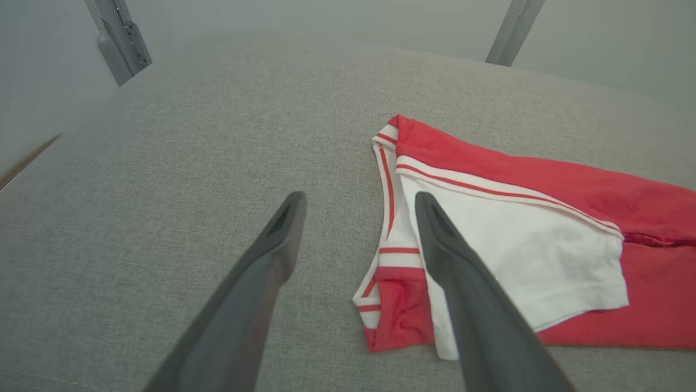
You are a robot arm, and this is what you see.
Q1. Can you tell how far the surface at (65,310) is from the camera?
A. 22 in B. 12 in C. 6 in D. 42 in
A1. C

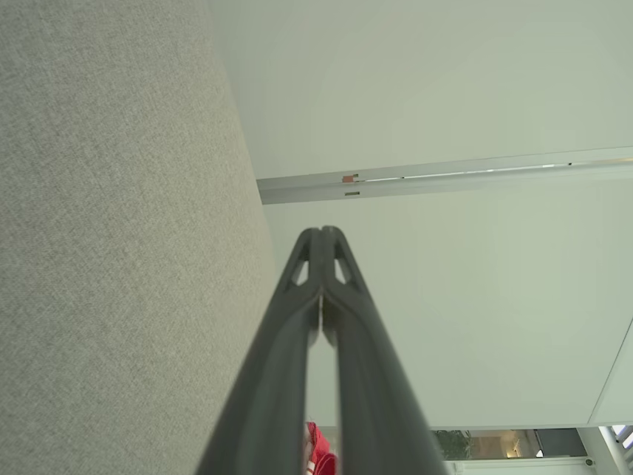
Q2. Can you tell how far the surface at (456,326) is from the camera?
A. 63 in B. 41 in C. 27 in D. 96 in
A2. B

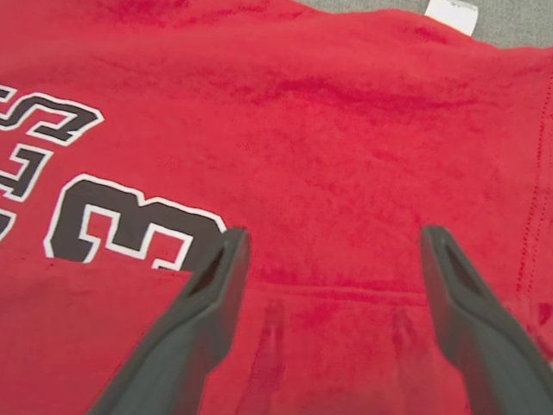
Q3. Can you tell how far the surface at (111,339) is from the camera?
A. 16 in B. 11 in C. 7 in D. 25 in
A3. C

